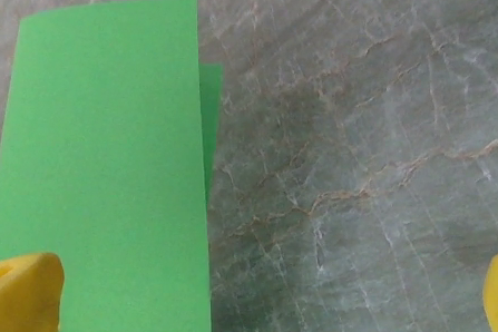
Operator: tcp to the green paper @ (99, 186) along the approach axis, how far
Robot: 68 mm
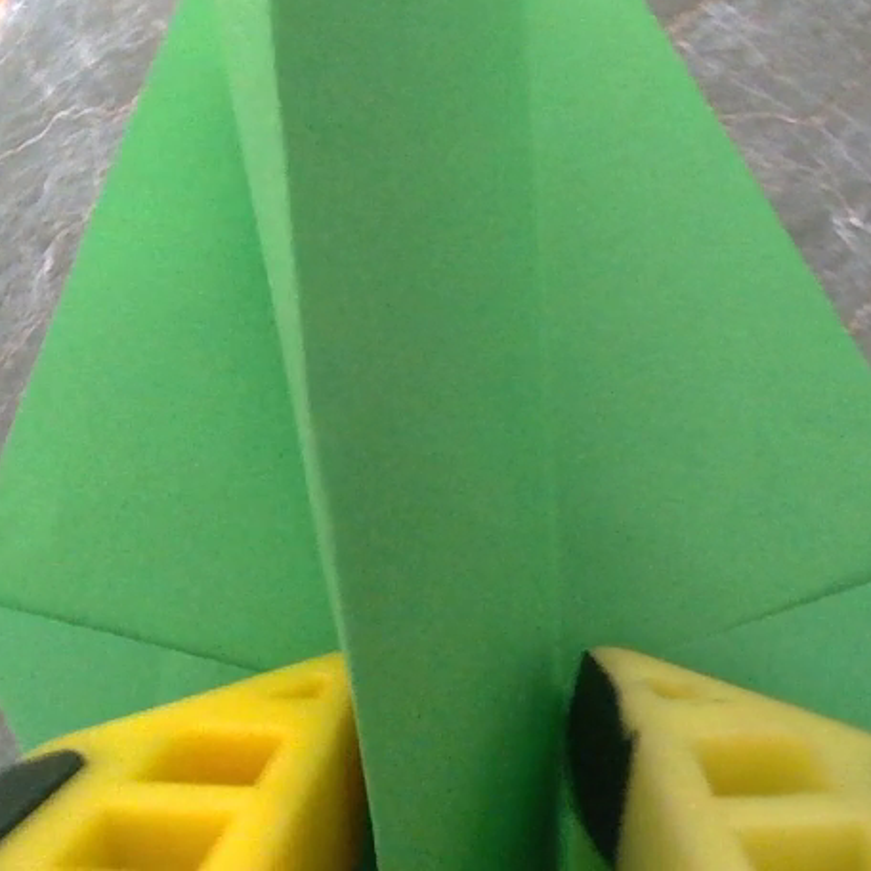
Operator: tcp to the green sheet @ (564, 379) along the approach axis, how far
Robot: 20 mm
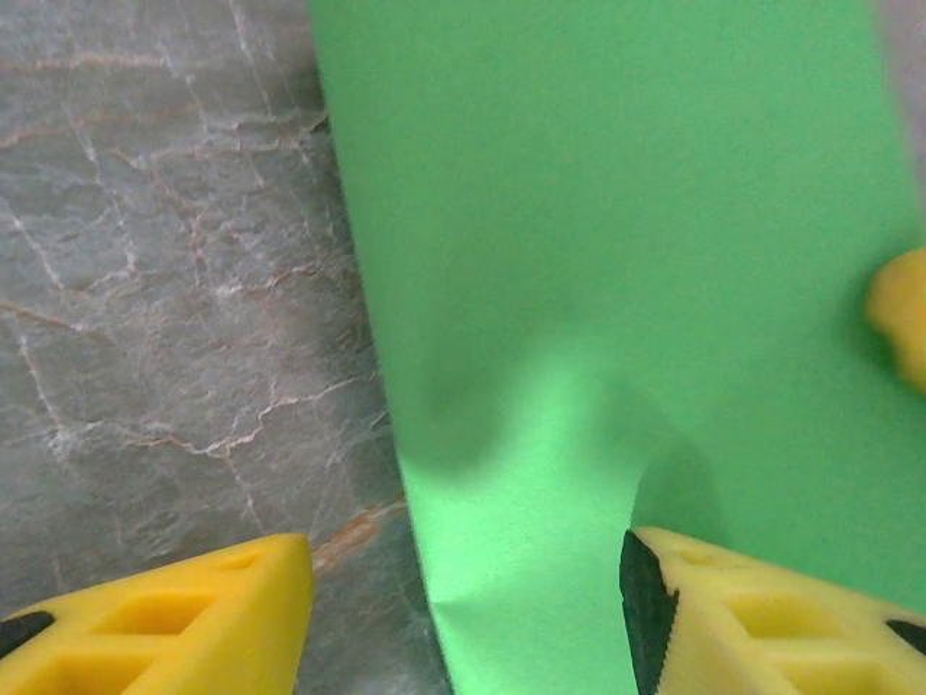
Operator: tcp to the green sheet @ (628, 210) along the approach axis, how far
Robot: 29 mm
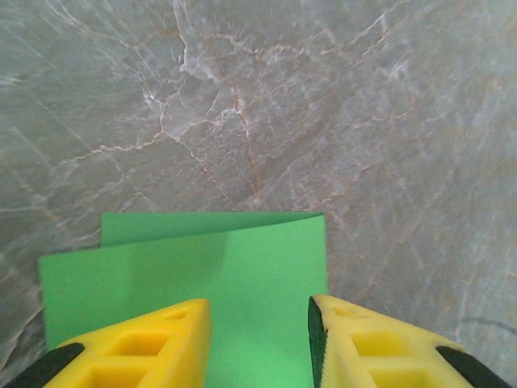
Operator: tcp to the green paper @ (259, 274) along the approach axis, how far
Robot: 26 mm
